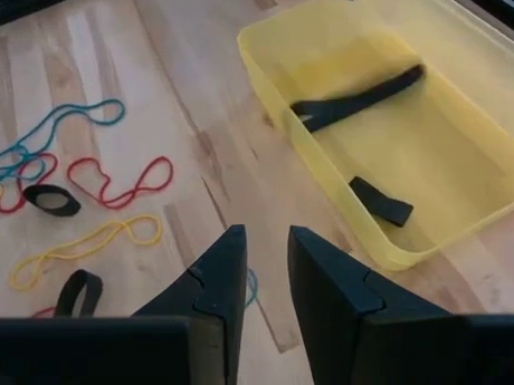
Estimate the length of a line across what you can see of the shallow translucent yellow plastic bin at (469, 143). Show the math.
True size ≈ 19.2 cm
Edge pixels: (306, 162), (512, 41)
Size in the image = √((512 - 306)² + (162 - 41)²) = 239 px
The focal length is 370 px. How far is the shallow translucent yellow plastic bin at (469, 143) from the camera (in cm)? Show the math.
Depth = focal length · true size / size in the image = 370 · 19.2 / 239 = 29.7 cm
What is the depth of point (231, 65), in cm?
41.8
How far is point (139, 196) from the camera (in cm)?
34.8
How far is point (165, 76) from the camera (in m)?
0.425
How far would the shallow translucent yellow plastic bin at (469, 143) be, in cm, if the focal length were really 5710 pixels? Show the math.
Depth = focal length · true size / size in the image = 5710 · 19.2 / 239 = 458.7 cm
